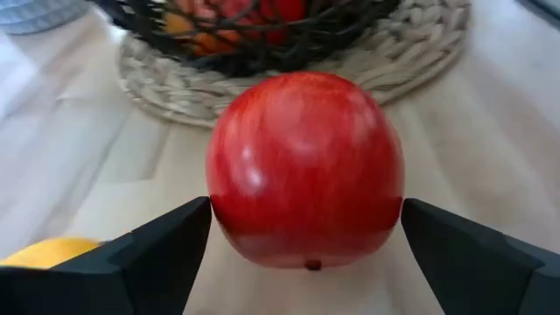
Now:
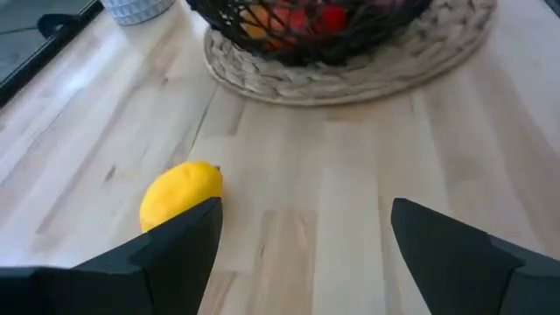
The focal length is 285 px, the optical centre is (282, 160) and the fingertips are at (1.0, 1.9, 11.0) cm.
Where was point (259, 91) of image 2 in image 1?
[189, 112]
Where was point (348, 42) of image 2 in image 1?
[310, 38]
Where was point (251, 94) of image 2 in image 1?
[178, 116]
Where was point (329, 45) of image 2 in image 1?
[284, 42]
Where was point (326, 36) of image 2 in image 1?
[279, 25]
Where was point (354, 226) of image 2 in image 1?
out of view
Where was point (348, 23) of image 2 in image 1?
[309, 9]
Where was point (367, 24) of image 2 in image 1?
[336, 8]
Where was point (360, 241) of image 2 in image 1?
out of view
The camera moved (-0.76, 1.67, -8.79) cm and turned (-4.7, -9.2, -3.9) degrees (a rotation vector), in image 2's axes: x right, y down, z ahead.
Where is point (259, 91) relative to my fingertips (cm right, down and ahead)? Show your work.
Same point in image 1: (189, 112)
Lens distortion: small
Without the rotation = (189, 112) rotated by (4.7, 9.2, 3.9) degrees = (240, 85)
Parallax in x = 240 − 259 = -19 px
Pixels from centre = 240 − 282 = -42 px
Depth = (focal length × move right − pixels from centre × move ahead) / parallax = (285 × (-0.76) − (-42) × (-8.79)) / (-19) = (-216.6 − 369.18) / (-19) = -585.78 / (-19) = 30.8 cm
Right of the camera = (x − centre x) × depth / focal length = (259 − 282) × 30.8 / 285 = -2.5 cm
Down from the camera = (y − centre y) × depth / focal length = (91 − 160) × 30.8 / 285 = -7.5 cm
Offset = (right, down, depth) − fingertips = (-2.5, -7.5, 30.8) − (1.0, 1.9, 11.0) = (-3.5, -9.4, 19.8) cm
Between the fingers? no
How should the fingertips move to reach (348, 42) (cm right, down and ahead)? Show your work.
Same point in image 1: (310, 38)
Lens distortion: small
Without the rotation = (310, 38) rotated by (4.7, 9.2, 3.9) degrees = (369, 9)
Parallax in y = 9 − 42 = -33 px
Pixels from centre = 9 − 160 = -151 px
Depth = (focal length × move down − pixels from centre × move ahead) / parallax = (285 × 1.67 − (-151) × (-8.79)) / (-33) = (475.95 − 1327.29) / (-33) = -851.34 / (-33) = 25.8 cm
Right of the camera ≈ 6.1 cm
Down from the camera ≈ -10.9 cm
Offset = (right, down, depth) − fingertips = (6.1, -10.9, 25.8) − (1.0, 1.9, 11.0) = (5.1, -12.8, 14.8) cm
Between the fingers? no
